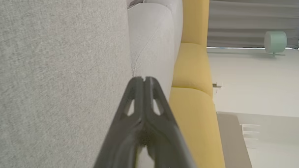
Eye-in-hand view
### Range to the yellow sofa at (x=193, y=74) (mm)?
Depth: 1943 mm.

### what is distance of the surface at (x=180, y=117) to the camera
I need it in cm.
It's 142 cm away.

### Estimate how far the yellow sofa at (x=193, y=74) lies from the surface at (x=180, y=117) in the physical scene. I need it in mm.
About 617 mm, straight-line.

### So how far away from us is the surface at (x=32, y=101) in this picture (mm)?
The depth is 159 mm.

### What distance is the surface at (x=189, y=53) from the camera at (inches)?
Looks like 95 in.

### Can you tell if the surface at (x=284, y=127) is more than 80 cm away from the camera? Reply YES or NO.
YES

